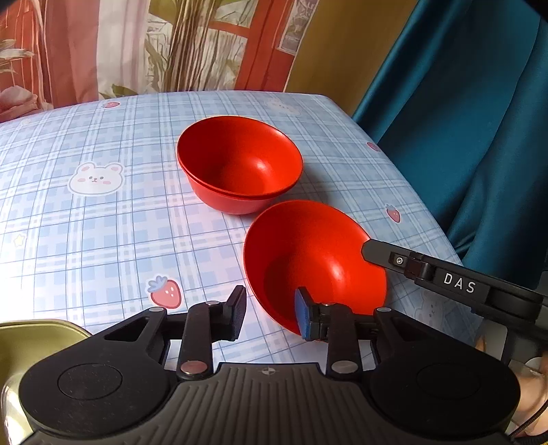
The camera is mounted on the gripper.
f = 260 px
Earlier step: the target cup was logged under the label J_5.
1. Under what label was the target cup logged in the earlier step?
The target cup was logged under the label J_5.
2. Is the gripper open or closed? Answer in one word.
Open
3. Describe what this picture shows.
A black gripper is in front of two red cups on a blue and white checked tablecloth, with part of a yellow-green container at the lower left and a teal curtain at the right.
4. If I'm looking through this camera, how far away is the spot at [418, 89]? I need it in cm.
39.4
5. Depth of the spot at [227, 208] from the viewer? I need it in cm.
21.7
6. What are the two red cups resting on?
A checked tablecloth
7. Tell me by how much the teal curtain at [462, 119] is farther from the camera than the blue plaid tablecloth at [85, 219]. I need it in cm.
9.0
